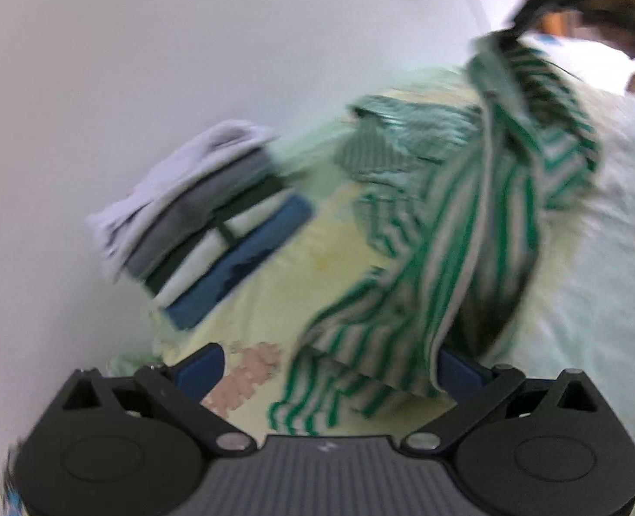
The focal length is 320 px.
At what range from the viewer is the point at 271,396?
0.909 ft

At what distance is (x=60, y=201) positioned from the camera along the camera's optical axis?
40.5 cm

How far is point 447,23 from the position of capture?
0.698 metres

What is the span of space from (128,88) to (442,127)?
0.480 m

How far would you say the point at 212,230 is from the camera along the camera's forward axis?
35.7 cm

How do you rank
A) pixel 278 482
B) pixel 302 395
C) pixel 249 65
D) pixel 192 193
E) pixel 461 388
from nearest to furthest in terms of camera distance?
1. pixel 278 482
2. pixel 461 388
3. pixel 302 395
4. pixel 192 193
5. pixel 249 65

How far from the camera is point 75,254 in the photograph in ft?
1.464

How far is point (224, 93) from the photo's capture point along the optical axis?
50.8 centimetres

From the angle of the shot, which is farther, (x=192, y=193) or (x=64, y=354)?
(x=64, y=354)

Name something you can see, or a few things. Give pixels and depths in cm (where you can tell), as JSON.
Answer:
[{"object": "bed", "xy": [603, 249], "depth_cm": 18.7}, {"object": "green-striped garment", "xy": [451, 249]}]

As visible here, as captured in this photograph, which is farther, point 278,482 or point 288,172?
point 288,172

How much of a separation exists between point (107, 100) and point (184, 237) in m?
0.304

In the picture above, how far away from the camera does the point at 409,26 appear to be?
2.114 ft

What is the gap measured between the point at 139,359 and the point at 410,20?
0.998 metres

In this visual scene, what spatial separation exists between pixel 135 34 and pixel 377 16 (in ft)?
1.712

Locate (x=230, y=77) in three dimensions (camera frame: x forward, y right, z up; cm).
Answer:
(50.1, -15.6, 32.3)

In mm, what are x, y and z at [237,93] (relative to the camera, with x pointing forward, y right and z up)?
(521, -146, 298)

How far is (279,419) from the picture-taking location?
0.253 m
